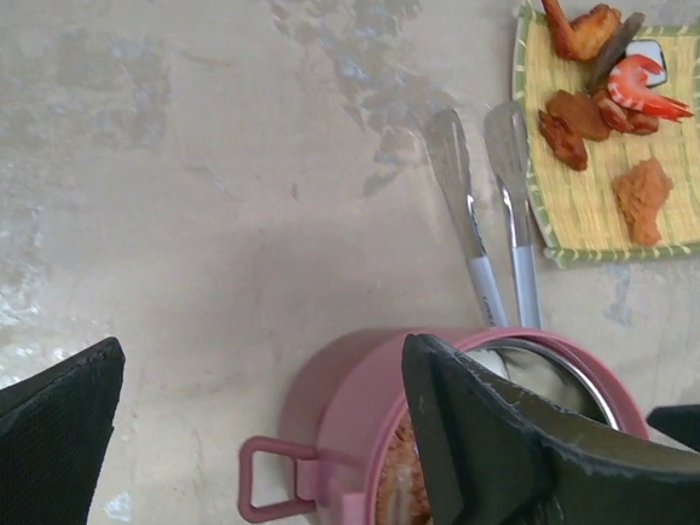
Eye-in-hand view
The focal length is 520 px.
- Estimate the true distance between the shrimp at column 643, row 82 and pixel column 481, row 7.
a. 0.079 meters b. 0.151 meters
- b
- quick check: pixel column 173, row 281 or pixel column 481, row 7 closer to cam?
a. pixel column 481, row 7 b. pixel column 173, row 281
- b
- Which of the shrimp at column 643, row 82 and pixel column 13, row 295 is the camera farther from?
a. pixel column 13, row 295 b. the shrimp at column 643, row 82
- b
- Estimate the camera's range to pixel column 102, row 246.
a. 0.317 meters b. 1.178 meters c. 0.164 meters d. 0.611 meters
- a
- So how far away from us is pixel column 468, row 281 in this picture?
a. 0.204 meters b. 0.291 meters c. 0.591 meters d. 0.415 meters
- d
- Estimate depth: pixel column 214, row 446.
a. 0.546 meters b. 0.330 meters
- b
